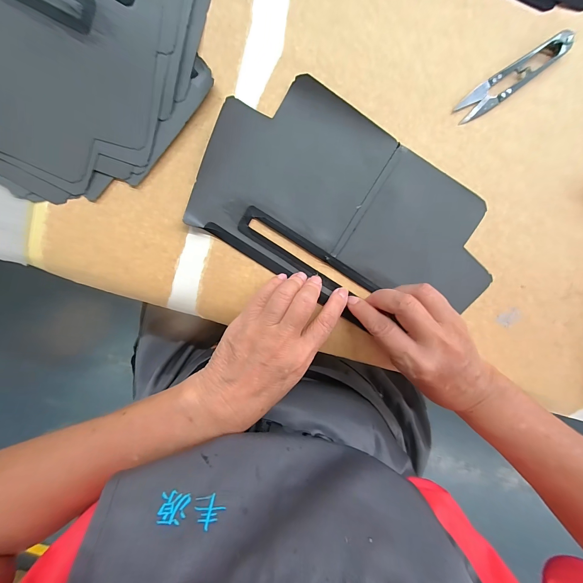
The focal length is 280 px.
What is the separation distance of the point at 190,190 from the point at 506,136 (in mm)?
298

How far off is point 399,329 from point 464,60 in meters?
0.245

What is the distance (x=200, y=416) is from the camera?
0.707 ft

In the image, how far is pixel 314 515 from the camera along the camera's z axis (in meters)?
0.167

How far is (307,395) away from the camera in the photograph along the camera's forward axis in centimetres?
29.9

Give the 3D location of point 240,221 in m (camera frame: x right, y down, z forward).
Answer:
(-0.050, -0.069, 0.273)

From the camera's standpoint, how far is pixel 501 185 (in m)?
0.265

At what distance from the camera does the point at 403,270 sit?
0.903ft

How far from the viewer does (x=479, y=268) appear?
275 millimetres

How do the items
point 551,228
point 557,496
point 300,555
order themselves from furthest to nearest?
1. point 551,228
2. point 557,496
3. point 300,555

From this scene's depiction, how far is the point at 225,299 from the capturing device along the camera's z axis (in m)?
0.286

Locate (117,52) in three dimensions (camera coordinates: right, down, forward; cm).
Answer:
(-14.9, -20.4, 24.0)

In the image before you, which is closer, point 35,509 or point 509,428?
point 35,509

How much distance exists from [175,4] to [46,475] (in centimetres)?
38.9

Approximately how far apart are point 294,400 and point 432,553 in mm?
157

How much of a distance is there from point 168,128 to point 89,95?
6.7 cm

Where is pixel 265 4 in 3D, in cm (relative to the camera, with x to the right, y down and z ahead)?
(-2.3, -25.0, 24.4)

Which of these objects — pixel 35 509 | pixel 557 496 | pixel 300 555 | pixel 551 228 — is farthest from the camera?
pixel 551 228

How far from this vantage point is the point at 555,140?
255 millimetres

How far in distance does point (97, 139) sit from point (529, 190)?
0.405 m

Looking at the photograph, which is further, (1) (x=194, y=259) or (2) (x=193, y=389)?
(1) (x=194, y=259)

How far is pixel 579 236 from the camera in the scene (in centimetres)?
27.0

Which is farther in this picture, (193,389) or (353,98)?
(353,98)
